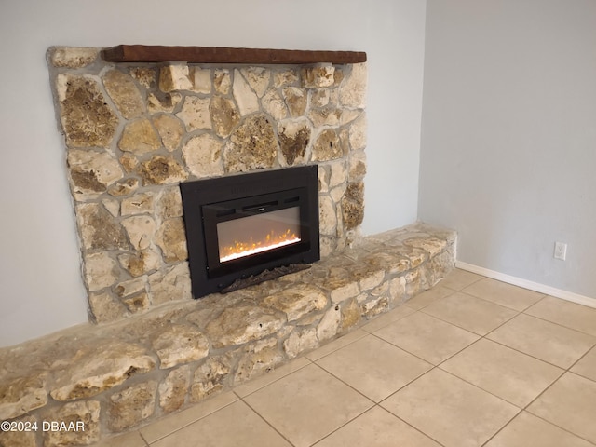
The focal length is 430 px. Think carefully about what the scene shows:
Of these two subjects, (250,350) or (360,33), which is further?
(360,33)

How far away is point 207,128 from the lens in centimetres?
220

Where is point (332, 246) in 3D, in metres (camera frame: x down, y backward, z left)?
(0.16, -2.92, -0.24)

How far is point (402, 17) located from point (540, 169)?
141cm

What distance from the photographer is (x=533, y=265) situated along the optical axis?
2930mm

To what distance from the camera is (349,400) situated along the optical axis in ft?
6.39

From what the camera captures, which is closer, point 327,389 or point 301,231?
point 327,389

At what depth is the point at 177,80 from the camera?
6.29ft

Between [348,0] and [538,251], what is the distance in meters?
2.07

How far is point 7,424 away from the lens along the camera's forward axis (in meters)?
1.56

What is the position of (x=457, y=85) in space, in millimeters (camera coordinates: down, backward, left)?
(-1002, -3082, -1157)

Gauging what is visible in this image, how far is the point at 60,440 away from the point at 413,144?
9.55ft

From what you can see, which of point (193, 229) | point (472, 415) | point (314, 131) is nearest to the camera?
point (472, 415)

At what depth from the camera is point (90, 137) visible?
1.87m

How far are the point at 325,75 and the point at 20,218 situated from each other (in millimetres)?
1686

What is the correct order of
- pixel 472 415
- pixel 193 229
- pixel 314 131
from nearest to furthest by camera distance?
1. pixel 472 415
2. pixel 193 229
3. pixel 314 131

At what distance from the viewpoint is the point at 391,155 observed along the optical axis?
322cm

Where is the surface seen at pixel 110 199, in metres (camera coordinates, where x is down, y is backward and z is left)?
(-0.11, -1.97, 0.87)

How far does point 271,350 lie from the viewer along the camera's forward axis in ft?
7.12

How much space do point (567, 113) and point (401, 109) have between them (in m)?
1.07

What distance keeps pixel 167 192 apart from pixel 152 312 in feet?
2.04

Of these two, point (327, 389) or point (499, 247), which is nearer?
point (327, 389)

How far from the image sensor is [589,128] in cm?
249
